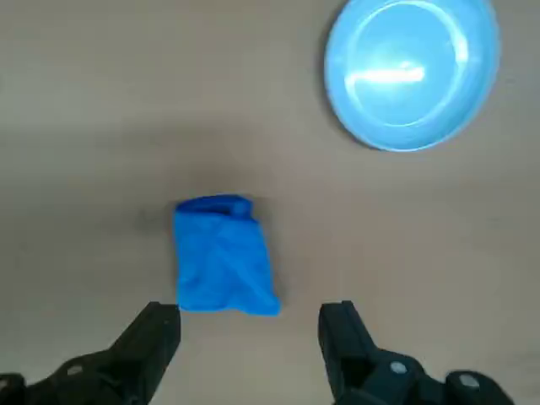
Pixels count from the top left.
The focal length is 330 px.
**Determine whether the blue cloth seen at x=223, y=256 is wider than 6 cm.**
Yes.

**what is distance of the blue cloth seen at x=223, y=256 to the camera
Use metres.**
0.415 m.

